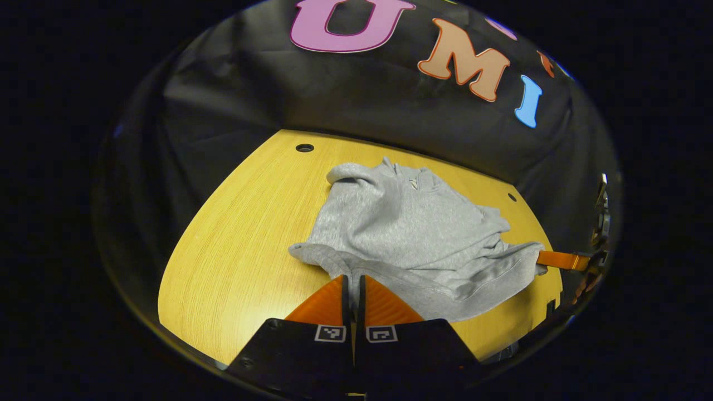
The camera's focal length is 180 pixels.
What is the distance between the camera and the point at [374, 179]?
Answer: approx. 277 millimetres
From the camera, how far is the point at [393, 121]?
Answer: approx. 492 millimetres
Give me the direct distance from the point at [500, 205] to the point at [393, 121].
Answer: approx. 497 millimetres
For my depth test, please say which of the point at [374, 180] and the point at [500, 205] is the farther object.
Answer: the point at [500, 205]
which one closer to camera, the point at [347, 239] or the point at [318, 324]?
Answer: the point at [318, 324]
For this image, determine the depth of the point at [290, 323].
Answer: approx. 63 millimetres
